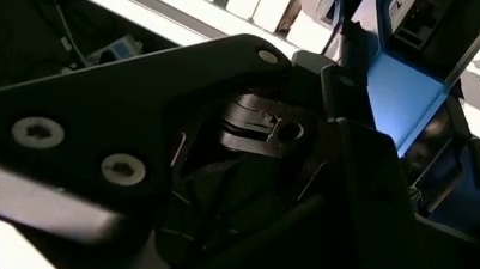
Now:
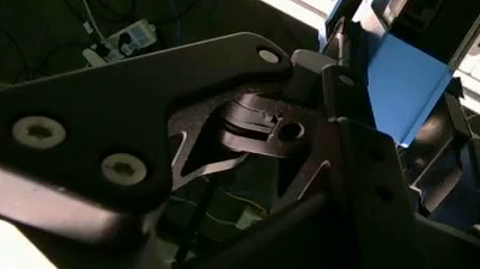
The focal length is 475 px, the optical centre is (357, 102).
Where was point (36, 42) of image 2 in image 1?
[9, 59]
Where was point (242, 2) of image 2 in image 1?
hidden
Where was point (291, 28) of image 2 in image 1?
hidden
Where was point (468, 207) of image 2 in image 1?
on the gripper
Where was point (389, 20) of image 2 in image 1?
moved
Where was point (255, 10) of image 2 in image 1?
hidden
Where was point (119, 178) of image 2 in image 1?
on the gripper
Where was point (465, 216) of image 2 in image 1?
on the gripper
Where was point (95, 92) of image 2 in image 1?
on the gripper
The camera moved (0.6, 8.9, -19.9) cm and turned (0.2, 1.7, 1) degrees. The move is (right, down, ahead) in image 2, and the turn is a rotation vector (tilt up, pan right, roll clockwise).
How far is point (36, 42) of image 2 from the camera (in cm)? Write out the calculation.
In image 1: (9, 59)
Lens distortion: too large to triangulate
Estimated depth ≈ 140.3 cm
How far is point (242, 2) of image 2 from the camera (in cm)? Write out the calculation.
In image 1: hidden, so can't triangulate
Estimated depth ≈ 134.9 cm
